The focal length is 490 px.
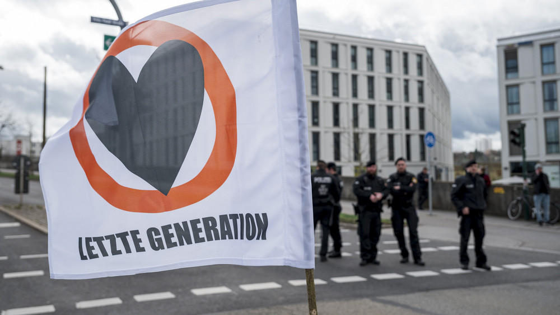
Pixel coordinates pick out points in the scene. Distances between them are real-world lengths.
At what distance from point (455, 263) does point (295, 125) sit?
725 cm

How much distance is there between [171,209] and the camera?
2809mm

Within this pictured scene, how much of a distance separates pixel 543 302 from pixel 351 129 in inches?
1919

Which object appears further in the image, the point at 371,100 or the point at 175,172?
the point at 371,100

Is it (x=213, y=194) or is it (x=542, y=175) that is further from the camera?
(x=542, y=175)

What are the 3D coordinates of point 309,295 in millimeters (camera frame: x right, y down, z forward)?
(159, 736, 2584)

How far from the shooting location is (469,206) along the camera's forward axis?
8477mm

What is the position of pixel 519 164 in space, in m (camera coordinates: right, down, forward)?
(21.13, 0.64, 42.78)

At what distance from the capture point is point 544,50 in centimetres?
4362

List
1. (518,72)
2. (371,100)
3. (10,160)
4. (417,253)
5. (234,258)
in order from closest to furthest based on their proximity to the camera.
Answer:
(234,258)
(417,253)
(518,72)
(371,100)
(10,160)

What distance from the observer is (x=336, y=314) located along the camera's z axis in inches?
210

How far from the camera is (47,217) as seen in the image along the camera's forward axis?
2.98 meters

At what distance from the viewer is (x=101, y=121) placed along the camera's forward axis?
3.05 meters

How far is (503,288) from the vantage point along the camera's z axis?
6754mm

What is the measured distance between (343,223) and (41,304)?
11.0 m

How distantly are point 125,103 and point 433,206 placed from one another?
20.0 metres

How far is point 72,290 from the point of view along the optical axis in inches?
267

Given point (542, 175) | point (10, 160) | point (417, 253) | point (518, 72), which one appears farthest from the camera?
point (10, 160)

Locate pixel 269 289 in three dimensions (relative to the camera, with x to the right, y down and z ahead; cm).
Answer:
(-15, 181, 666)

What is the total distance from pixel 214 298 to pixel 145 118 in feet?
12.5

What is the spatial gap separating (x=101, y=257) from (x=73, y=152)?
0.69m

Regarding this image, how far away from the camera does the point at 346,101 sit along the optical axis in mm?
55375

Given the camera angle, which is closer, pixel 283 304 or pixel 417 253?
pixel 283 304
